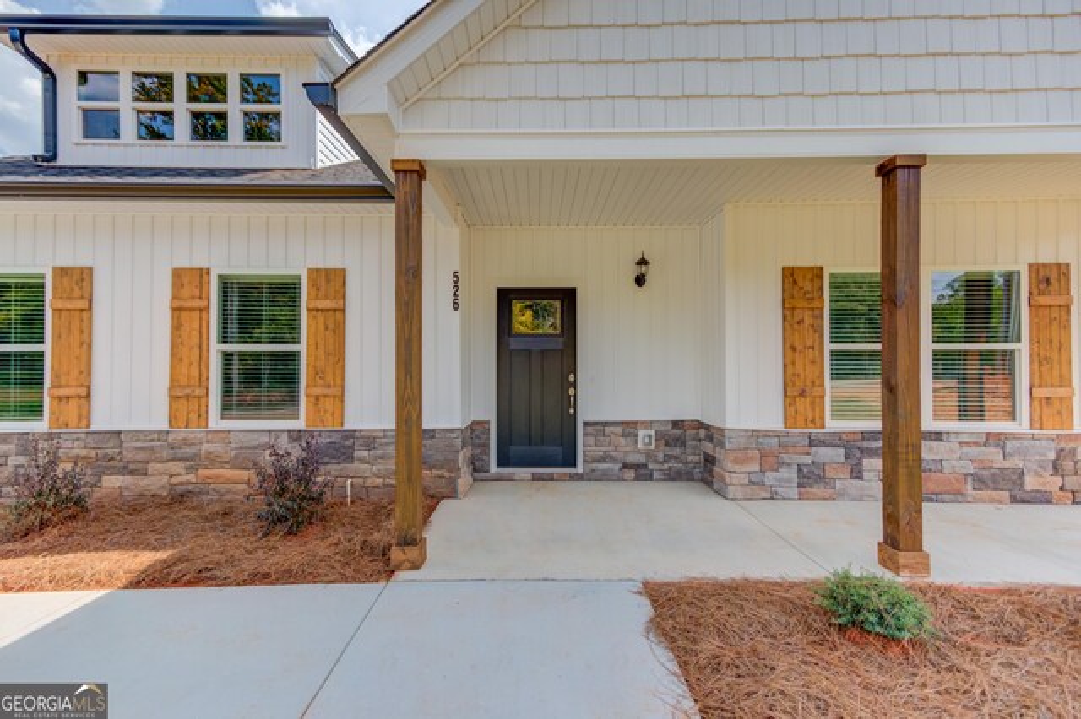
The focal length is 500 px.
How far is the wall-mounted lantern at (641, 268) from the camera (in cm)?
557.4
